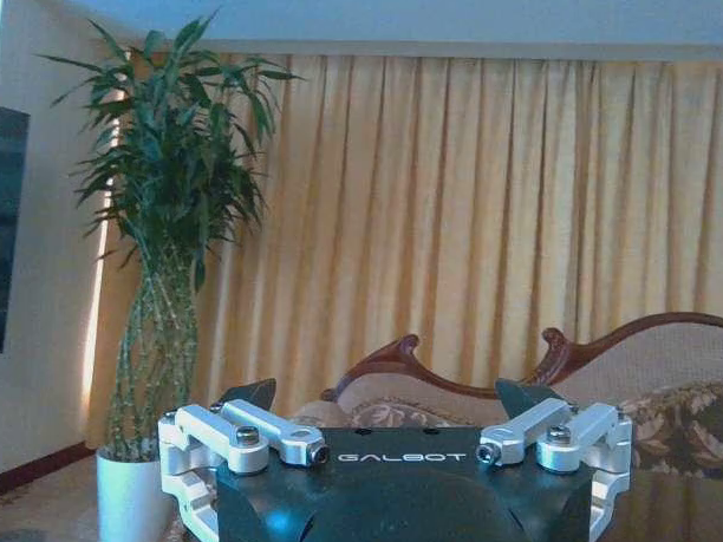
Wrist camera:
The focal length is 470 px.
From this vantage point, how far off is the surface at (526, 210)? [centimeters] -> 236
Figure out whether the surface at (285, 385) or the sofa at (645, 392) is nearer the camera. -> sofa at (645, 392)
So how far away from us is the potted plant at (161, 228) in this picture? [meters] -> 1.84
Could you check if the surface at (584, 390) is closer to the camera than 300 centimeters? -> yes
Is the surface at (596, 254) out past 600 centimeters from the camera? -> no
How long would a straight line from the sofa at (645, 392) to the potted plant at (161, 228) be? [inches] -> 76
